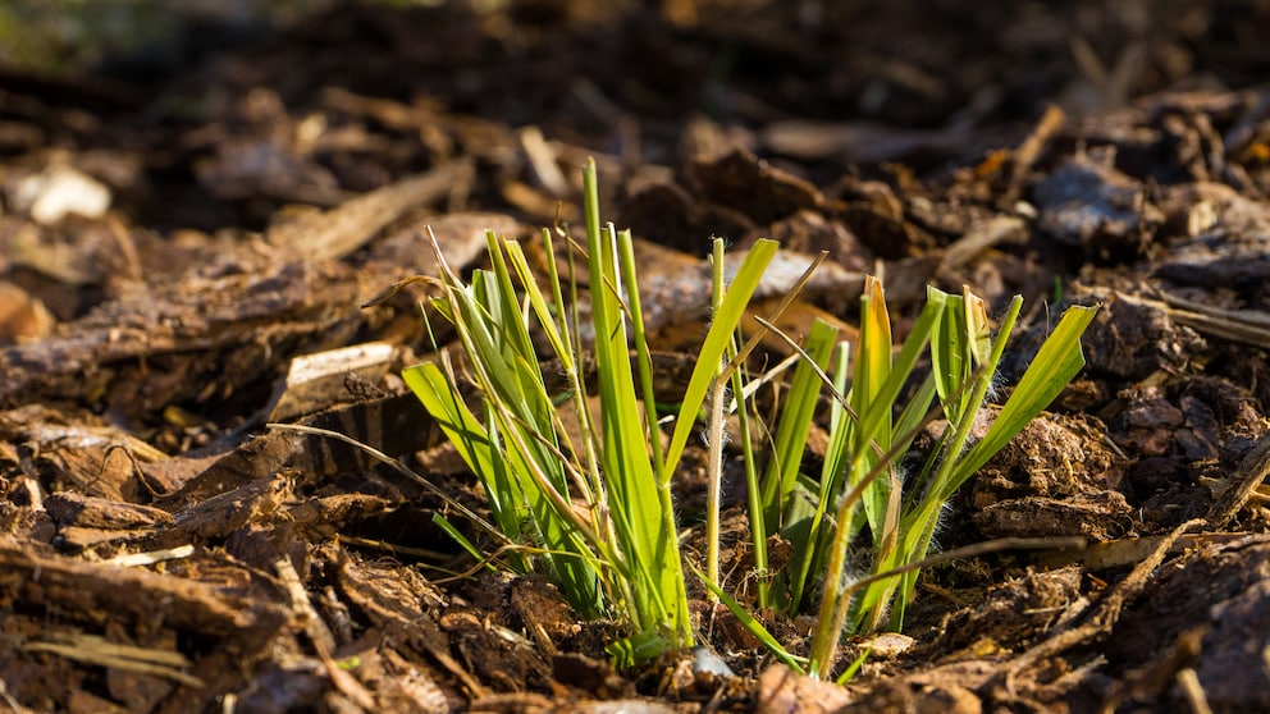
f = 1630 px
Give me the range from the camera to the point at (643, 448). [cm] Tell me briefly.
Maybe 32.7 cm.
So how far away from us is the grass clump at (630, 465) in this picture (cm)? Tell me briefly.
The camera is 32.7 cm from the grass clump at (630, 465).
From where this photo was taken, how far away is the point at (700, 402) (cm)? Tell me briefly.
It's 33.0 cm away.
Estimate the camera's range to the sunlit grass blade at (629, 447). [cm] Tell me briefly.
Its depth is about 32.5 cm.
Roughly how far is the grass clump at (630, 465) from the sunlit grass blade at (629, 447) in the actual scene (cm)? Tell me briefly.
Close to 0.4 cm.
Can you tell how far the point at (1114, 392) is from the camera (cm)? Tell me briefly.
Looks like 42.2 cm.
